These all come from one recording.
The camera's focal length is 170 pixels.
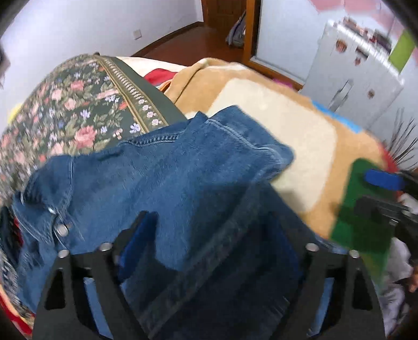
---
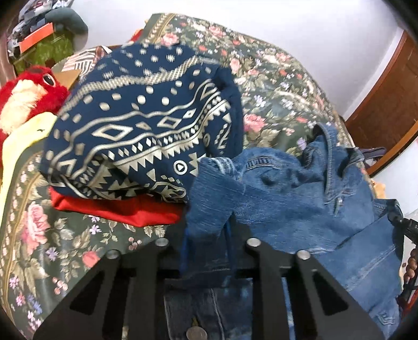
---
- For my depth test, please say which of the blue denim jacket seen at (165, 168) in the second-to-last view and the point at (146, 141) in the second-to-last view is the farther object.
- The point at (146, 141) in the second-to-last view.
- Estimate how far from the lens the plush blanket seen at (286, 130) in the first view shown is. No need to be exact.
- 19 centimeters.
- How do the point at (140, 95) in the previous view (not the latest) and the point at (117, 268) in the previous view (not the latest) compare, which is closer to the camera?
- The point at (117, 268) in the previous view (not the latest).
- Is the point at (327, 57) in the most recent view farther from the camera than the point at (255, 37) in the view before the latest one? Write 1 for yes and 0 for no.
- 1
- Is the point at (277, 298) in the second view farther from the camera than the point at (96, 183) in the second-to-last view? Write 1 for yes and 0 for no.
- 0
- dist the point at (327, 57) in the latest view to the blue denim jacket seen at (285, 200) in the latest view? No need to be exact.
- 175 centimeters.
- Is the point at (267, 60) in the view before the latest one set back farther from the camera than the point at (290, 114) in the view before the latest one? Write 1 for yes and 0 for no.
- 1
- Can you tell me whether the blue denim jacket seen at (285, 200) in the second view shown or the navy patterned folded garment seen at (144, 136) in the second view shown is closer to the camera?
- The navy patterned folded garment.
